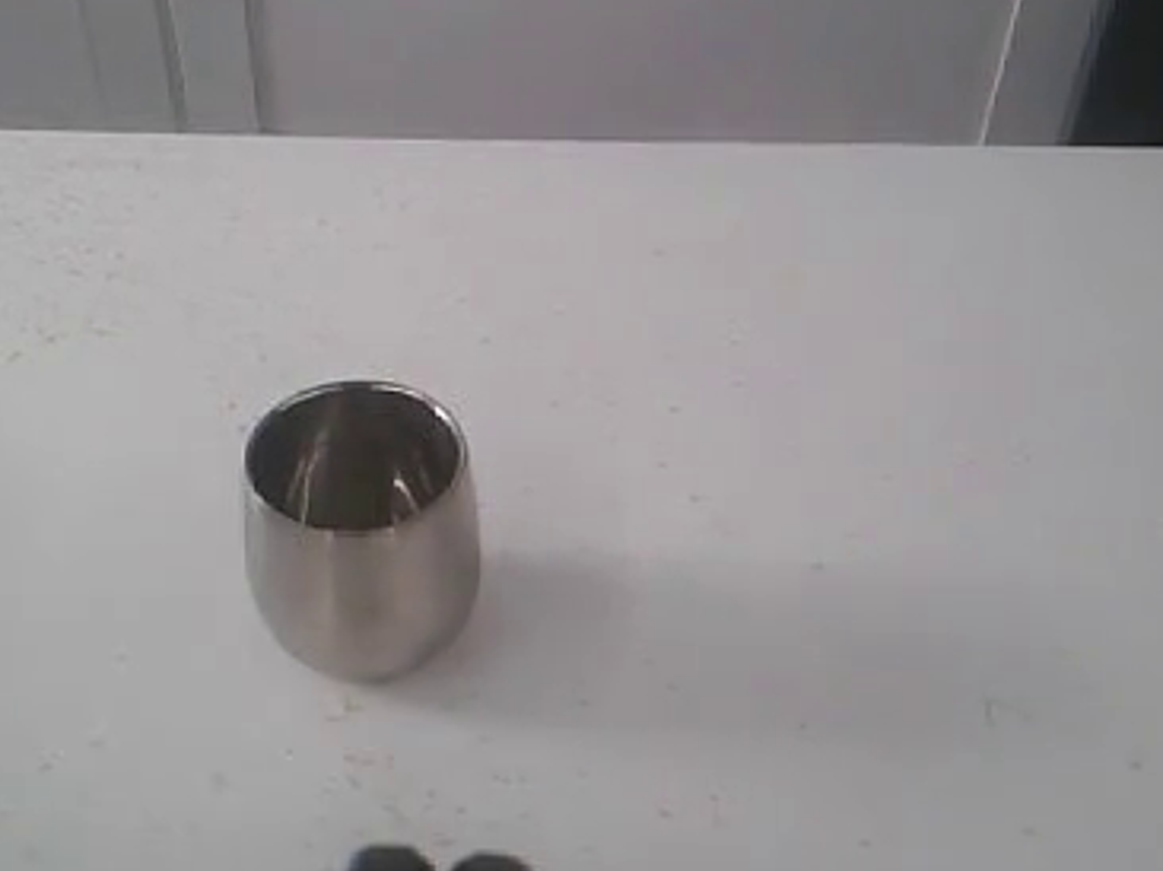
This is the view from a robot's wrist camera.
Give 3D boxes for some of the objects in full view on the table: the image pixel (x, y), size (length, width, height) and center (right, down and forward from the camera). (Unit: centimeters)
1. stainless steel cup: [360, 503]; [6.7, 6.7, 7.6]; [-6.7, 3.4, 48.6] cm

